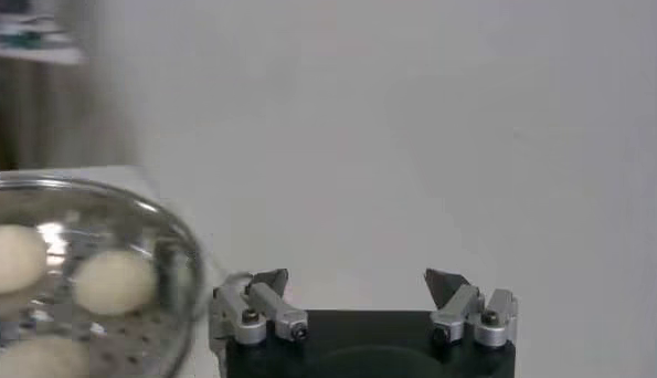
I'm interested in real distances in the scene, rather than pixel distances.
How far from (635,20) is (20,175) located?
595 millimetres

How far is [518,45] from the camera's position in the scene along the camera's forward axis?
11.80 inches

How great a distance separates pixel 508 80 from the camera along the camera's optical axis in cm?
30.9

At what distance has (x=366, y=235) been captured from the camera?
0.449m

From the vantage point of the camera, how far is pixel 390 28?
383 mm

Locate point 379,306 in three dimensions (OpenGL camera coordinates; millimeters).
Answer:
(64, -147, -450)

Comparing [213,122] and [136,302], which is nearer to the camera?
[136,302]

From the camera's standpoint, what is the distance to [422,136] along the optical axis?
0.374m

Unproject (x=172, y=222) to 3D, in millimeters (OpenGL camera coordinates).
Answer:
(-182, -39, -427)

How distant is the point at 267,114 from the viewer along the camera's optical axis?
1.814ft

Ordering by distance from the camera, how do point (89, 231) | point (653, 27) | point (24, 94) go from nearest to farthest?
point (653, 27) < point (89, 231) < point (24, 94)

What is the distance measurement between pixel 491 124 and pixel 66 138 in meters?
1.346

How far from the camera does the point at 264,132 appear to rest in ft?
1.848

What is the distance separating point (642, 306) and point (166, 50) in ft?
2.723

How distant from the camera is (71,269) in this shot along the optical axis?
39.6 centimetres

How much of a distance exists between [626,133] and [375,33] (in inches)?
9.95

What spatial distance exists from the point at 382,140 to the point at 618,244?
236 millimetres

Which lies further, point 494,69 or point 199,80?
point 199,80

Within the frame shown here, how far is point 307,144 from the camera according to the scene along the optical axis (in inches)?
19.59

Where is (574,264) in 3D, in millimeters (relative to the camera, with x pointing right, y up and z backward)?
(207, -64, -295)

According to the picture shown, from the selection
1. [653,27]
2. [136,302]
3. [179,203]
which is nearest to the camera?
[653,27]

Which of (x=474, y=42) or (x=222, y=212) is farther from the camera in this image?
(x=222, y=212)
